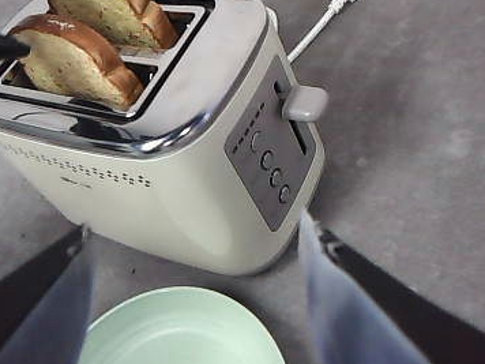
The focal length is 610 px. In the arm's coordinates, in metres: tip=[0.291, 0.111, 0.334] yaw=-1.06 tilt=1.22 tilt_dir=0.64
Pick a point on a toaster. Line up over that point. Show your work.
Toaster: pixel (164, 145)
Spot straight below the gripper: below the picture
Offset right in the picture ~ -0.073 m
Offset up in the picture ~ 0.190 m
Picture right, in the arm's axes = (cos(yaw), sin(yaw)) = (cos(-1.06), sin(-1.06)) = (0.489, -0.872)
Picture up, in the arm's axes = (-sin(yaw), cos(yaw)) = (0.872, 0.489)
Move = offset right * picture right + offset up * picture up = -0.073 * (0.489, -0.872) + 0.190 * (0.872, 0.489) = (0.130, 0.157) m
Goal = tip + move = (0.291, 0.111) + (0.130, 0.157) = (0.421, 0.268) m
Distance to move = sqrt(0.130**2 + 0.157**2) = 0.204 m
Lined up to begin with (within 0.02 m)? 0.204 >= 0.02, so no
